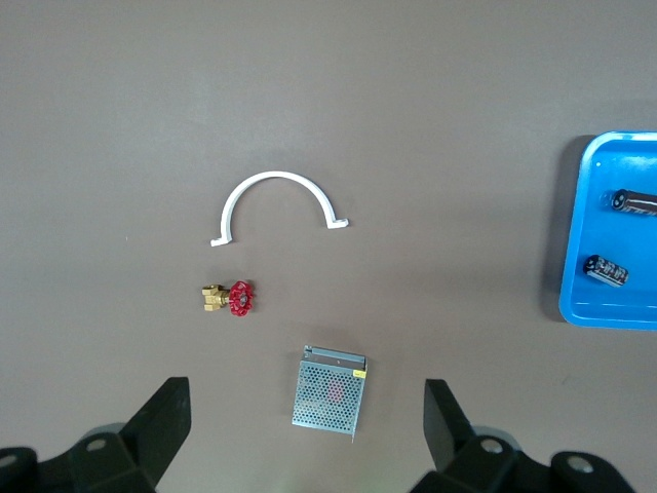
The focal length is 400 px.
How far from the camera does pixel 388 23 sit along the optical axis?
51.9 centimetres

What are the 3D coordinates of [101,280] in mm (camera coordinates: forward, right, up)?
(627, -366, -48)

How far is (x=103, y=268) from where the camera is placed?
2.040 feet

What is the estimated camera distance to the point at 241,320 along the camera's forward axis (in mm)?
623

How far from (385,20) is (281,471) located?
71.5 centimetres

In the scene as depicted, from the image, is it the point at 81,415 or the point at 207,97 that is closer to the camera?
the point at 207,97

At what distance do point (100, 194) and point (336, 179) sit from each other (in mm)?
358

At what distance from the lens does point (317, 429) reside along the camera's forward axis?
0.652 metres

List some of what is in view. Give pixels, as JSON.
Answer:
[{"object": "grey metal-mesh box", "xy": [329, 392]}]

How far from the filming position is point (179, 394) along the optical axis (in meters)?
0.141

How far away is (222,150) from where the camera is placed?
0.570 metres

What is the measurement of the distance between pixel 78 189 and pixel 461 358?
637 mm

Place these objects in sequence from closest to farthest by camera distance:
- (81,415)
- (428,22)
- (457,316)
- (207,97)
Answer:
(428,22) < (207,97) < (457,316) < (81,415)

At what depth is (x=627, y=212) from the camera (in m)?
0.542

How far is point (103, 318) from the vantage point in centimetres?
64.0

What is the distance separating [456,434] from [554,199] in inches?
20.80

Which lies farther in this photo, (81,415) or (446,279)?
(81,415)

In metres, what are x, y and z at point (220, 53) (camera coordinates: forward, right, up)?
(0.543, -0.153, 0.270)
